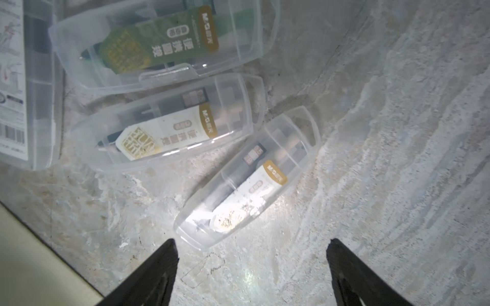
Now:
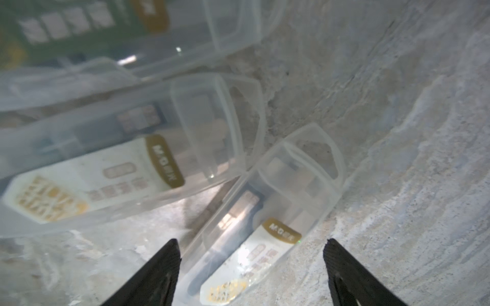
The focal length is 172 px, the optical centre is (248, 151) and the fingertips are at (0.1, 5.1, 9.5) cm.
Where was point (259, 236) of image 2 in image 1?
[260, 173]
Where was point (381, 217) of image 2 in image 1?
[351, 179]
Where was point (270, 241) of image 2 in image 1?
[266, 178]
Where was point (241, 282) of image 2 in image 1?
[242, 212]
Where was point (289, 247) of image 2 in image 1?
[278, 187]
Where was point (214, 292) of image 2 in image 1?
[221, 218]
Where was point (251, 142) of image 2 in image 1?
[256, 118]
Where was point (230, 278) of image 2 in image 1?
[235, 207]
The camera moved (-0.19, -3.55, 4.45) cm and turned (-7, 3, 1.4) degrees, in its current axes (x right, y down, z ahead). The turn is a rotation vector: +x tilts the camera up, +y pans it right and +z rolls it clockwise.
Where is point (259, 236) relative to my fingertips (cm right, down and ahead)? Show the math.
In image 1: (260, 173)
Lens distortion: small
With the camera's turn undone = (260, 173) rotated by (7, -3, -1.4) degrees = (251, 152)
Parallax in y = 152 - 236 = -84 px
Pixels from centre = 152 - 151 = 1 px
Depth = (focal length * move down - pixels from centre * move ahead) / parallax = (172 * (-3.55) - 1 * 4.45) / (-84) = (-610.6 - 4.45) / (-84) = -615.05 / (-84) = 7.3 cm
Right of the camera: about 0.5 cm
Down from the camera: about 3.4 cm
From the fingertips = (right, down, depth) - fingertips = (0.5, 3.4, 7.3) - (0.1, 5.1, 9.5) = (0.4, -1.7, -2.2) cm
Between the fingers? no
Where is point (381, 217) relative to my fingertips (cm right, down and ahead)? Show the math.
In image 1: (351, 179)
Lens distortion: small
With the camera's turn undone = (351, 179) rotated by (7, -3, -1.4) degrees = (338, 155)
Parallax in y = 155 - 217 = -62 px
Pixels from centre = 155 - 151 = 4 px
Depth = (focal length * move down - pixels from centre * move ahead) / parallax = (172 * (-3.55) - 4 * 4.45) / (-62) = (-610.6 - 17.8) / (-62) = -628.4 / (-62) = 10.1 cm
Right of the camera: about 7.8 cm
Down from the camera: about 3.6 cm
From the fingertips = (right, down, depth) - fingertips = (7.8, 3.6, 10.1) - (0.1, 5.1, 9.5) = (7.7, -1.5, 0.6) cm
Between the fingers? no
